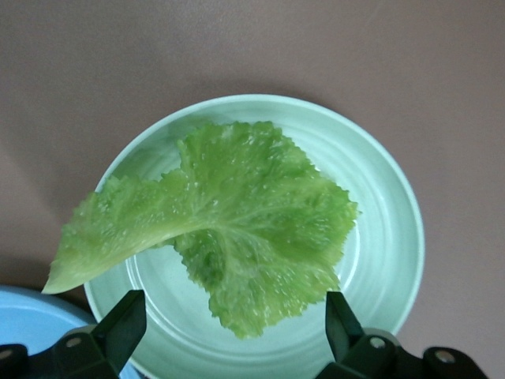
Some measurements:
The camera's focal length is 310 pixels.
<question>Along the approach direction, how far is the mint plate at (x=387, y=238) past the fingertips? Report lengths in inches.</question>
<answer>roughly 1.1 in</answer>
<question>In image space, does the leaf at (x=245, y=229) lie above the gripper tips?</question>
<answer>yes</answer>
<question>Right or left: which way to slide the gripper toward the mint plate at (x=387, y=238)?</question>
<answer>right</answer>
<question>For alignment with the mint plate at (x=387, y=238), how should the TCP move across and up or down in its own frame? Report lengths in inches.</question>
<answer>right by 3.6 in, up by 1.3 in</answer>
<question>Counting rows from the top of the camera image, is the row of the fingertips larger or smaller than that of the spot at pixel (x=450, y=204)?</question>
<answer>larger</answer>
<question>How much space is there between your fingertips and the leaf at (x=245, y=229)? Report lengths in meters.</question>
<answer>roughly 0.043 m</answer>
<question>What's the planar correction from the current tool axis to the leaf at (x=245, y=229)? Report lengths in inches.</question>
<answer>right by 0.2 in, up by 1.6 in</answer>
